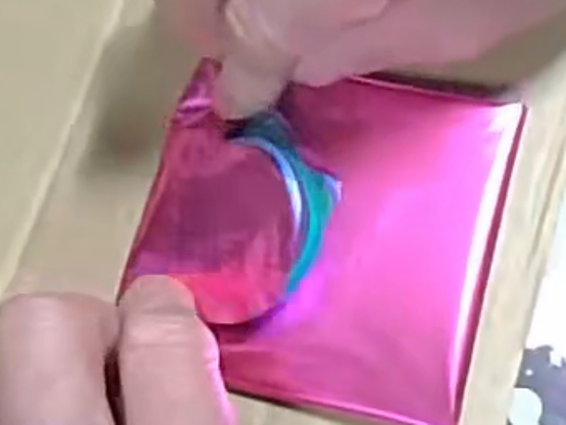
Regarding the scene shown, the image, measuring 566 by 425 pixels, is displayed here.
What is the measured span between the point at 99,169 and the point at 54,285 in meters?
0.04

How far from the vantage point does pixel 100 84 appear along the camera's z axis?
0.915 ft

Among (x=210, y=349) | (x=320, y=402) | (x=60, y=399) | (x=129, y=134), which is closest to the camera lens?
(x=60, y=399)

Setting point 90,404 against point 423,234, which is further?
point 423,234

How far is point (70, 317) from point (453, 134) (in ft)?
0.40

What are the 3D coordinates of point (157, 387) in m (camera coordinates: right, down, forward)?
(-0.025, 0.035, 0.197)

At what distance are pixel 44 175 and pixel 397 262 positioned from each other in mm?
100

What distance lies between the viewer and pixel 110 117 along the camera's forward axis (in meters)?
0.28

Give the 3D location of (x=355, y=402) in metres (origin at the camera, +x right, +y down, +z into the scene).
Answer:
(0.018, 0.048, 0.247)

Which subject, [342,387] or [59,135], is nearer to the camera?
[342,387]

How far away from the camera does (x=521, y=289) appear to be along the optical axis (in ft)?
0.84

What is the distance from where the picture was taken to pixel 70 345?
19.4 centimetres

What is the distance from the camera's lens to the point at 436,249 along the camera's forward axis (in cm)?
26.4

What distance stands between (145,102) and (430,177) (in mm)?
82

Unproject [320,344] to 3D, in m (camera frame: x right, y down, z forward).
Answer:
(0.010, 0.034, 0.256)

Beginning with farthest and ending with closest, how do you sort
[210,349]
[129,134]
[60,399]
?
[129,134] → [210,349] → [60,399]

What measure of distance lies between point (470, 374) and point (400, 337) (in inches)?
0.80

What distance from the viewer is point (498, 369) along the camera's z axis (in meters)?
0.25

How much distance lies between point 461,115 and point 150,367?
11.7 cm

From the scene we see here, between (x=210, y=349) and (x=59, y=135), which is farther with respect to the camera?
(x=59, y=135)

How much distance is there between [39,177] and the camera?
276 millimetres

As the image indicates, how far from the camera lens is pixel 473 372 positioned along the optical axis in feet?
0.82

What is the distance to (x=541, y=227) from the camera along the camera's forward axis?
0.856ft
